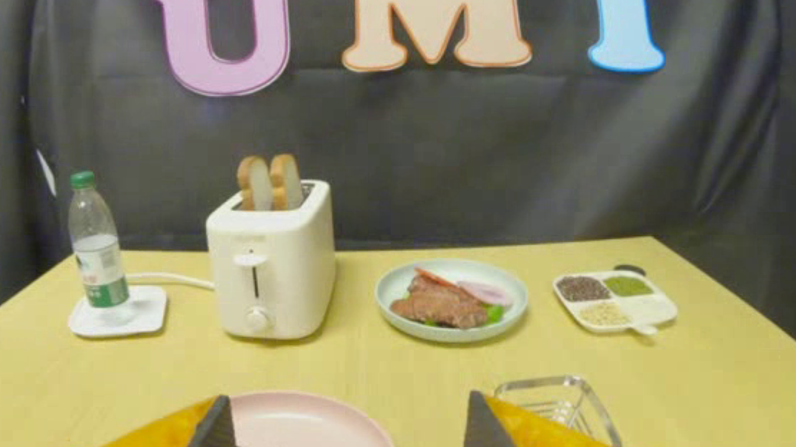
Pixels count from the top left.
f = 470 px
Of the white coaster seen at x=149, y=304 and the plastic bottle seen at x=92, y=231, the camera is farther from the white coaster.
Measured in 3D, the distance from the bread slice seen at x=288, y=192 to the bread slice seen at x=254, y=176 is 49 mm.
